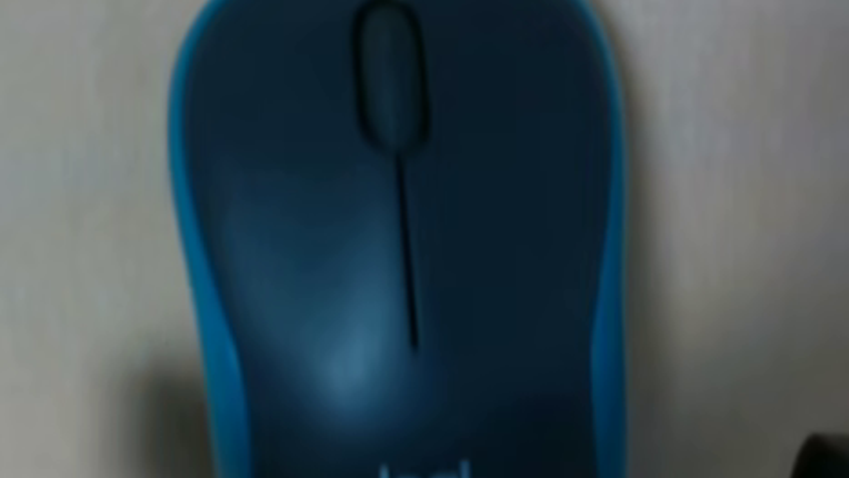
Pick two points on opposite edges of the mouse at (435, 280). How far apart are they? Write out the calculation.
Real size ≈ 5.4 cm
Edges: (190, 282), (623, 279)
Size in pixels = sqrt((623 - 190)^2 + (282 - 279)^2) = 433 px
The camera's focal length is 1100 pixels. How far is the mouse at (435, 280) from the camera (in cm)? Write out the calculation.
Depth = focal length * real size / size in pixels = 1100 * 5.4 / 433 = 13.7 cm
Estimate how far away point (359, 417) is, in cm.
13.4
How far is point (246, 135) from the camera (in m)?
0.137
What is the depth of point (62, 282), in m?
0.171
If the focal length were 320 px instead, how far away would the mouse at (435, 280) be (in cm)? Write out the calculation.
Depth = focal length * real size / size in pixels = 320 * 5.4 / 433 = 4.0 cm
